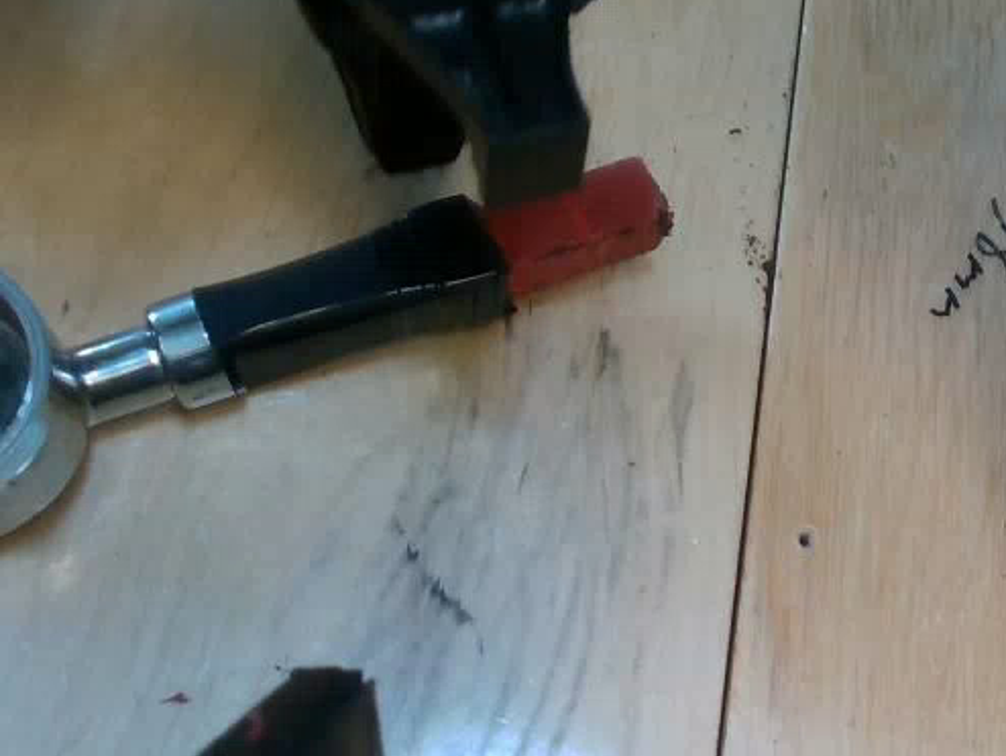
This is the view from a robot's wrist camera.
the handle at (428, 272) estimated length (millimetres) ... 72
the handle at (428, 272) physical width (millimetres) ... 25
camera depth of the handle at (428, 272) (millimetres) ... 303
